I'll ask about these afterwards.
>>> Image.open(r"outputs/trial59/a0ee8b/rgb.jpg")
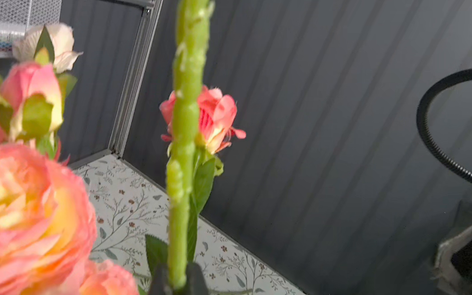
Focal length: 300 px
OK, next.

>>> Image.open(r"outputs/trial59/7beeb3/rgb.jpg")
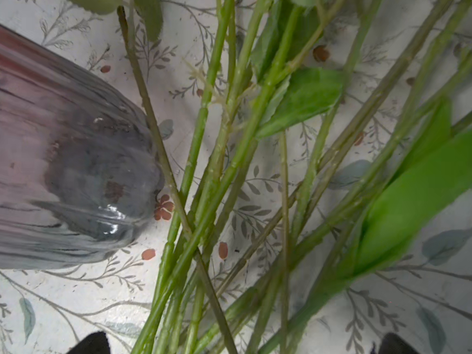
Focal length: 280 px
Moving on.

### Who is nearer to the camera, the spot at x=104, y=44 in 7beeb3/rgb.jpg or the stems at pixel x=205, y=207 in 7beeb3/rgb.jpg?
the stems at pixel x=205, y=207 in 7beeb3/rgb.jpg

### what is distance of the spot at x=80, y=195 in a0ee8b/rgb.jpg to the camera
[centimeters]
approximately 11.9cm

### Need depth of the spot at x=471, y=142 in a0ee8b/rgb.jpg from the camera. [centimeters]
approximately 65.9cm

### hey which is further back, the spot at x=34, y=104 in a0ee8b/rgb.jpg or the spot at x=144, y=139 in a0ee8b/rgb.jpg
the spot at x=144, y=139 in a0ee8b/rgb.jpg

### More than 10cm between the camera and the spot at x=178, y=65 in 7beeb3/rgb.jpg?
yes

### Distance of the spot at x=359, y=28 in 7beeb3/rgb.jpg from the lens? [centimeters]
approximately 18.2cm

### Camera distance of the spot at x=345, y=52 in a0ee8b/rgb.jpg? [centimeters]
approximately 67.7cm

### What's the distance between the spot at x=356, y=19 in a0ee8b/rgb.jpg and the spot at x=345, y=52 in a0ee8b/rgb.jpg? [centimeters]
approximately 6.2cm

